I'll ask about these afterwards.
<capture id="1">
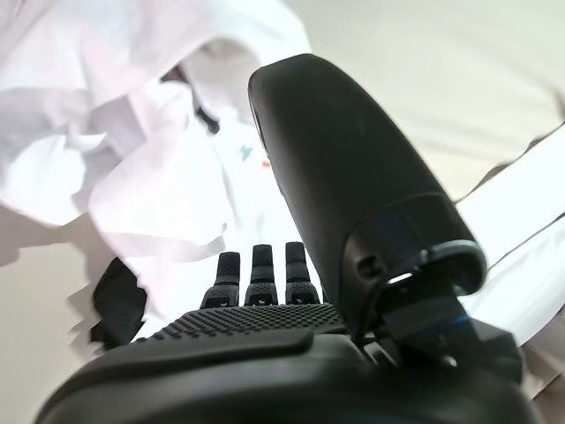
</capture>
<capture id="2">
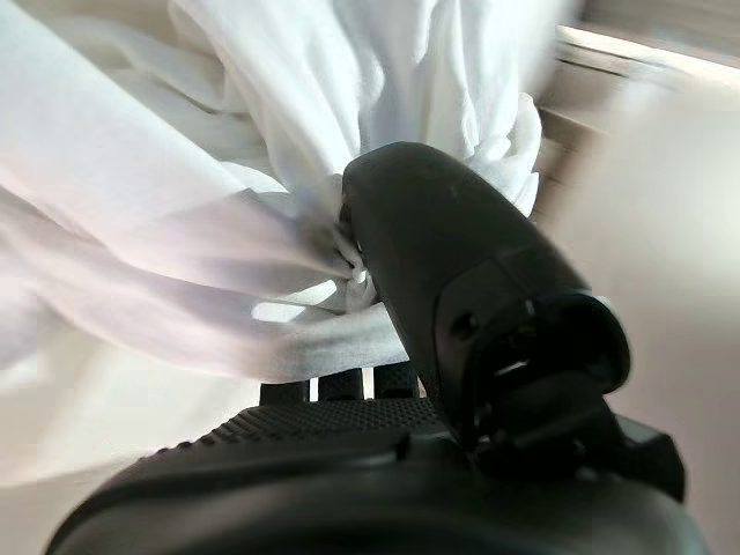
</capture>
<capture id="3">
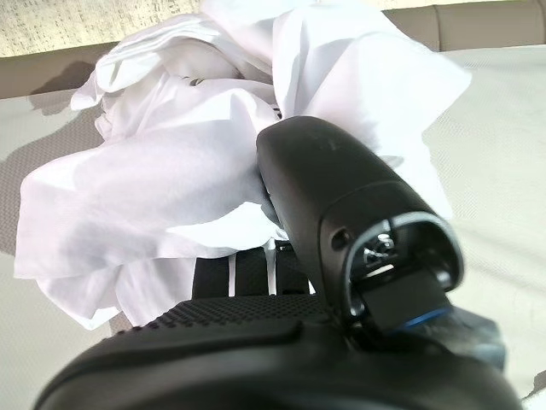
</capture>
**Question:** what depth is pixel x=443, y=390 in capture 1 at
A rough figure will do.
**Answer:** about 4 cm

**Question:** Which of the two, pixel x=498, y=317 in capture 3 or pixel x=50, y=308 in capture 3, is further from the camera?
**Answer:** pixel x=498, y=317 in capture 3

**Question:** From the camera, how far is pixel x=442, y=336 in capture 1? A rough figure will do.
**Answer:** about 5 cm

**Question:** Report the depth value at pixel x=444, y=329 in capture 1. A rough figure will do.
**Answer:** about 5 cm

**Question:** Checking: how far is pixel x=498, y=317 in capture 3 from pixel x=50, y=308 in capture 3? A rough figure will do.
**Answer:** about 51 cm

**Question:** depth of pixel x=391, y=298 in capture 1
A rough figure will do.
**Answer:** about 5 cm

